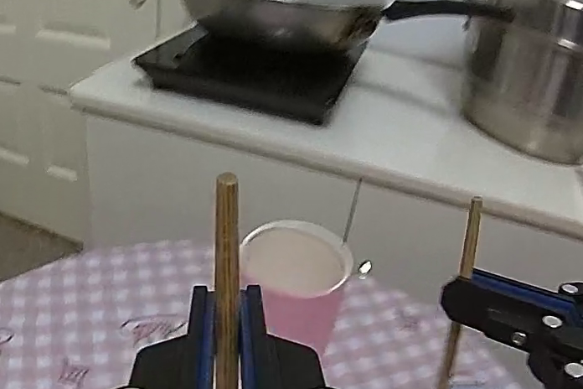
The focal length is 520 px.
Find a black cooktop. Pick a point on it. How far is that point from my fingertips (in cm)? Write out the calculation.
Where the fingertips would meet: at (226, 308), depth ≈ 13.1 cm
Black cooktop: at (206, 65), depth ≈ 69.5 cm
Ahead = object depth − fingertip depth = 69.5 − 13.1 = 56.4 cm
Right of the fingertips ≈ -2.8 cm
Down from the fingertips ≈ -18.0 cm
Total distance = √(ahead² + right² + down²) = √(56.4² + (-2.8)² + (-18.0)²) = 59.3 cm
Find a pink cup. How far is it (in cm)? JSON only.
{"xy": [299, 266], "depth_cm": 39.8}
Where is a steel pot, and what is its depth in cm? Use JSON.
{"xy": [550, 77], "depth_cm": 57.8}
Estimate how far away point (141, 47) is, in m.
1.19
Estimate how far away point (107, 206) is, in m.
0.75
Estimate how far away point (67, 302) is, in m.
0.45
